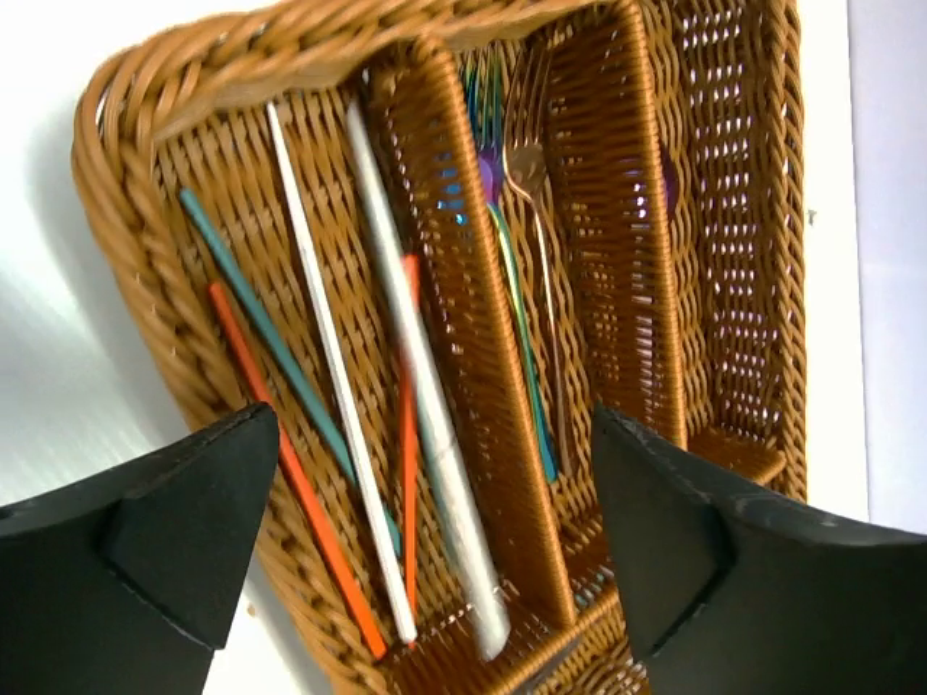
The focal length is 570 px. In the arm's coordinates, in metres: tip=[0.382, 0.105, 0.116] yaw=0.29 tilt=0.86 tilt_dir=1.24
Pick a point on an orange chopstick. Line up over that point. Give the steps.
Orange chopstick: at (249, 368)
Where the gripper would land: (311, 354)
Gap right in the picture ≈ -0.024 m
Gap up in the picture ≈ -0.001 m
Picture right, in the arm's axes = (cos(yaw), sin(yaw)) = (cos(0.29), sin(0.29)) = (0.958, 0.286)
Picture up, in the arm's axes = (-sin(yaw), cos(yaw)) = (-0.286, 0.958)
Move = gap right × picture right + gap up × picture up = -0.024 × (0.958, 0.286) + (-0.001) × (-0.286, 0.958) = (-0.023, -0.008) m
Goal = tip + move = (0.382, 0.105) + (-0.023, -0.008) = (0.359, 0.097) m
Length of the move = √((-0.023)² + (-0.008)²) = 0.024 m
Lined up before the move (within 0.02 m)? 0.024 ≥ 0.02, so no
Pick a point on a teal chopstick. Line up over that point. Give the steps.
Teal chopstick: at (223, 257)
Where the gripper would land: (311, 354)
Gap right in the picture ≈ -0.031 m
Gap up in the picture ≈ 0.040 m
Picture right, in the arm's axes = (cos(yaw), sin(yaw)) = (cos(0.29), sin(0.29)) = (0.958, 0.286)
Picture up, in the arm's axes = (-sin(yaw), cos(yaw)) = (-0.286, 0.958)
Move = gap right × picture right + gap up × picture up = -0.031 × (0.958, 0.286) + 0.040 × (-0.286, 0.958) = (-0.041, 0.029) m
Goal = tip + move = (0.382, 0.105) + (-0.041, 0.029) = (0.341, 0.134) m
Length of the move = √((-0.041)² + 0.029²) = 0.050 m
Lined up before the move (within 0.02 m)? 0.050 ≥ 0.02, so no
